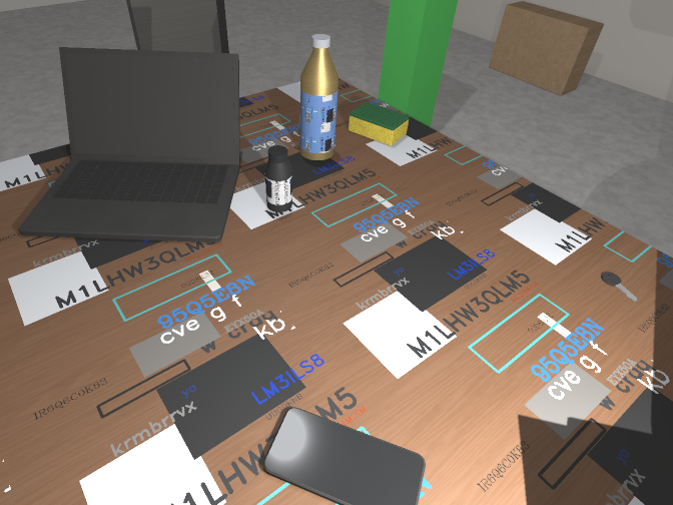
Prompt: Find the distance between the sponge @ (x=378, y=123) and the camera. Measure in cm.
Response: 89.4

Prompt: Find the distance between the point at (x=44, y=259) and the camera. Measure in cm.
Response: 62.3

Prompt: Find the distance between the bottle @ (x=278, y=179) and the camera. Measure in cm.
Response: 69.0

